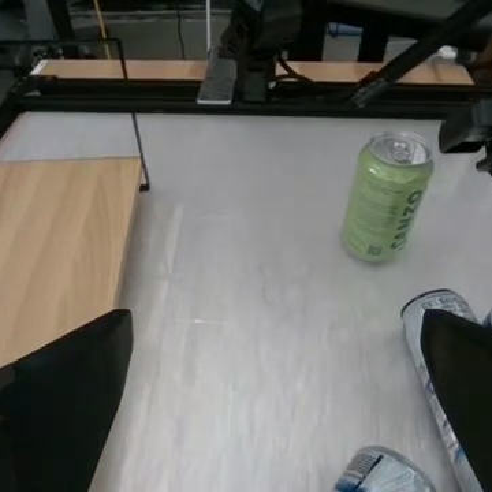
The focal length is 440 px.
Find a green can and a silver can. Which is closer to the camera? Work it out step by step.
Green can: at (394, 168), depth ≈ 37.1 cm
Silver can: at (381, 472), depth ≈ 27.3 cm
Compare the depths: 27.3 < 37.1
Closer to the camera: silver can
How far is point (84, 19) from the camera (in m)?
2.702
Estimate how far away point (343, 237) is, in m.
0.461
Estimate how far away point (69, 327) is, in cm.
36.1
